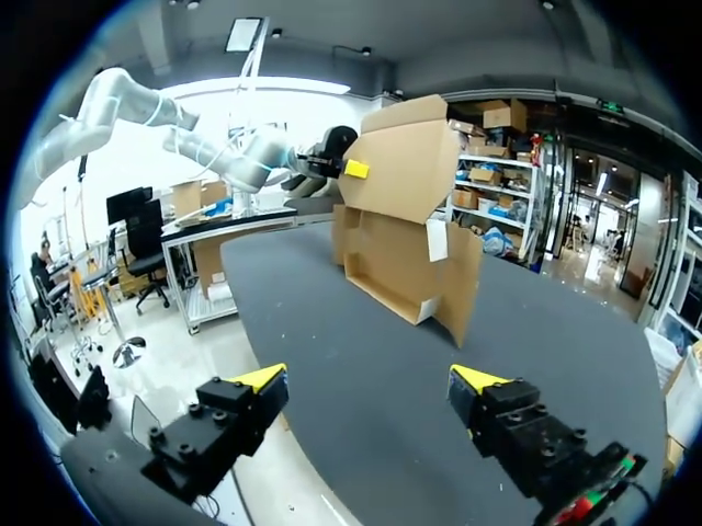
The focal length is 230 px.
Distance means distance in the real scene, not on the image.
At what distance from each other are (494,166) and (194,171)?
3661 mm

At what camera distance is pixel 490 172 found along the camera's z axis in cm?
218.7

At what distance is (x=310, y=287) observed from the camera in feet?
1.33

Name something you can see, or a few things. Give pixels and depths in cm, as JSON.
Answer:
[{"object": "box", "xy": [406, 230], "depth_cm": 34.1}]

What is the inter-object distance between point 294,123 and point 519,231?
333.7 centimetres

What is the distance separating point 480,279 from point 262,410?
502 mm

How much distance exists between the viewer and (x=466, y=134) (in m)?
2.31

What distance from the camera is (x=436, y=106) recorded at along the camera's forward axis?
0.22 meters

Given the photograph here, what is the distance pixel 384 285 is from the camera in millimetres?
420

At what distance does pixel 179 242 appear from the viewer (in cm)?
104.7

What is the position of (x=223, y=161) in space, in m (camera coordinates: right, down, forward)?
(-0.370, -0.308, 0.451)

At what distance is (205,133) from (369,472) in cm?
81.1

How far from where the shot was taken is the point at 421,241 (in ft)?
1.05

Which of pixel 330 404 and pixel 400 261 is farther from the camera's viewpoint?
pixel 400 261

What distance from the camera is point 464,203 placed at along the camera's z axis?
8.739 feet

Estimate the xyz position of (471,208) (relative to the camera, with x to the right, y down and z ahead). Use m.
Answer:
(1.343, -0.926, 2.637)

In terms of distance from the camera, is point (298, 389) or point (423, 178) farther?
point (423, 178)

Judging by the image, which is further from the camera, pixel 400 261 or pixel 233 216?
pixel 233 216
